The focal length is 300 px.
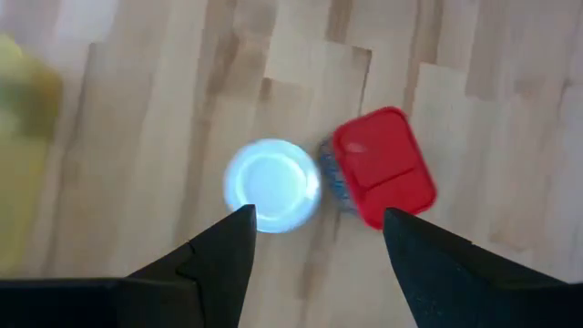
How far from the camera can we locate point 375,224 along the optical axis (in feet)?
0.558

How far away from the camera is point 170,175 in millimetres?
243

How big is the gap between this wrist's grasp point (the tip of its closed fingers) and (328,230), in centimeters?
14.4

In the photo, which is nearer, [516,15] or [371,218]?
[371,218]

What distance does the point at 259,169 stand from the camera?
13.9cm

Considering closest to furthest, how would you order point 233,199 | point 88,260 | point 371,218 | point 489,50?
1. point 233,199
2. point 371,218
3. point 88,260
4. point 489,50

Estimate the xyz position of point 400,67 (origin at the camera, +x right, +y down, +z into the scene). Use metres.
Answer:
(0.093, -0.087, 0.256)

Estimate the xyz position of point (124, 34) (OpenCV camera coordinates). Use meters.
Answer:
(-0.142, -0.111, 0.245)

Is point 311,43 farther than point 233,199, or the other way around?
point 311,43

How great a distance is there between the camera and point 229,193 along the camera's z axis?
0.139 meters

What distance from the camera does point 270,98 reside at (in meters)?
0.250

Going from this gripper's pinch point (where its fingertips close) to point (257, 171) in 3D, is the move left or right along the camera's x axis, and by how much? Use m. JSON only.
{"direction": "left", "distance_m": 0.027}

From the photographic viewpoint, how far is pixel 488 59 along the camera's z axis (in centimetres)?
26.1

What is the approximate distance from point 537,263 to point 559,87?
159 millimetres

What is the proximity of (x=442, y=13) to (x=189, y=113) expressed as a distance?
0.239m

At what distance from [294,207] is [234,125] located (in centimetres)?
13.0

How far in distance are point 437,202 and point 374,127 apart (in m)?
0.126

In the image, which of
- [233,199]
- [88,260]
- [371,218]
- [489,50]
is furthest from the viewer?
[489,50]

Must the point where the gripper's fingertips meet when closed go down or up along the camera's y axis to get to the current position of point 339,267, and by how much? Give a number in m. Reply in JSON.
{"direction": "down", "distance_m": 0.065}

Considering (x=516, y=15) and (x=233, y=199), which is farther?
(x=516, y=15)

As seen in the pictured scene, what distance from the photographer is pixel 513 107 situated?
26.0 cm

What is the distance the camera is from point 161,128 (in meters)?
0.244

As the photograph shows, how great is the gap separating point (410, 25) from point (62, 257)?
35.1 centimetres

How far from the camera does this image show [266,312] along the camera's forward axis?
0.243 meters

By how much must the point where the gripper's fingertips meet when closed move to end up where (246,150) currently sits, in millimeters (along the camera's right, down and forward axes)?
(-33, -27, 31)

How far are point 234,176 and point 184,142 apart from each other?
126mm

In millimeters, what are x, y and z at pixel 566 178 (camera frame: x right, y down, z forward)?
(243, 10, 260)
